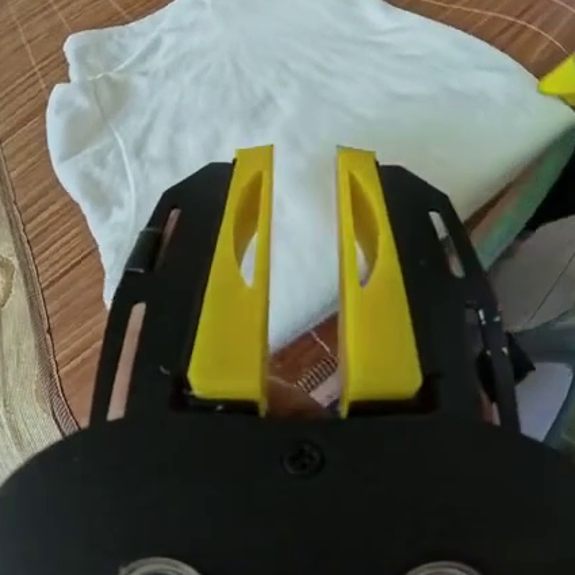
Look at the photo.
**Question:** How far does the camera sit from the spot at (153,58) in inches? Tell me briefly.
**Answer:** The spot at (153,58) appears at a camera distance of 13.6 inches.

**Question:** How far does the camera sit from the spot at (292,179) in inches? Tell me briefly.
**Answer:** The spot at (292,179) appears at a camera distance of 9.6 inches.

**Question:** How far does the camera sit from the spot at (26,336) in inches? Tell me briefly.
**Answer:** The spot at (26,336) appears at a camera distance of 10.9 inches.

